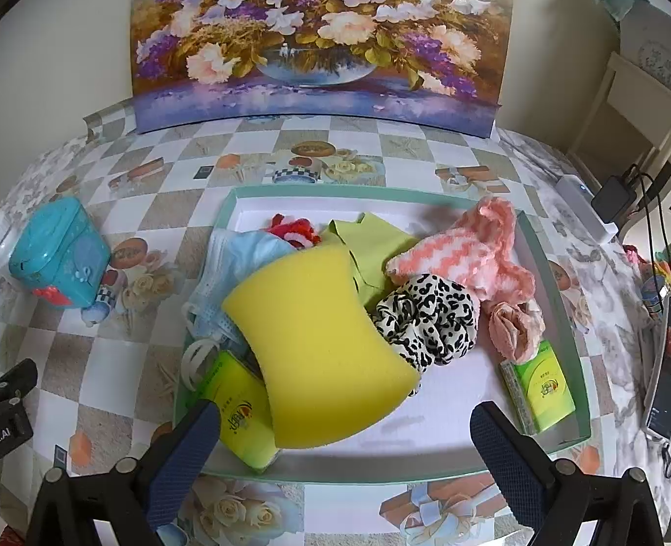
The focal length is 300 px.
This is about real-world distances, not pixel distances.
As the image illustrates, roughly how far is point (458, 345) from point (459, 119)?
38.8 cm

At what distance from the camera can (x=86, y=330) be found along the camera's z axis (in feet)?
0.67

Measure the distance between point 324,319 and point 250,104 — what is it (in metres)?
0.40

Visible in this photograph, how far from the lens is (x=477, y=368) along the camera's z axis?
0.20 metres

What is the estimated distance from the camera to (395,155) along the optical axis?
350mm

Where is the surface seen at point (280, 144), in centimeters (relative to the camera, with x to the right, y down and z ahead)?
(-6.9, -16.5, 35.6)

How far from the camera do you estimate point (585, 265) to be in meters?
0.28

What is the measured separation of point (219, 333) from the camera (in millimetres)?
174

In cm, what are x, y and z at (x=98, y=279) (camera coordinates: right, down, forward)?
(-23.2, -0.3, 22.8)

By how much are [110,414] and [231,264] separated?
0.511 ft

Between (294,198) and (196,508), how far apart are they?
0.866 ft

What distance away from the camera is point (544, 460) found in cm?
5.7

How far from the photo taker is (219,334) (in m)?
0.17

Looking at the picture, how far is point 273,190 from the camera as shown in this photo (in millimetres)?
265

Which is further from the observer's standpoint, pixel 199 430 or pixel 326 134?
pixel 326 134

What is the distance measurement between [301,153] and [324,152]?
0.03 metres

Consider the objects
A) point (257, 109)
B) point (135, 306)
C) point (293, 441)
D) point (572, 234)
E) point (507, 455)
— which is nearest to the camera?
point (507, 455)

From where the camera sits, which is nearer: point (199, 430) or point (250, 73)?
point (199, 430)

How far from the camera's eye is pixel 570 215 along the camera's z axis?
0.33 m

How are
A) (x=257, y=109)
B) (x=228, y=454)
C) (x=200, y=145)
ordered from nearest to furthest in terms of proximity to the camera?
(x=228, y=454) < (x=200, y=145) < (x=257, y=109)

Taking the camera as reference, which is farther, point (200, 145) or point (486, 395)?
point (200, 145)

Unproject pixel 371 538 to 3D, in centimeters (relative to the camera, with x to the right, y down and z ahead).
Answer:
(2.2, 16.4, 13.2)

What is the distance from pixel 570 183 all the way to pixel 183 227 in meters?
0.51
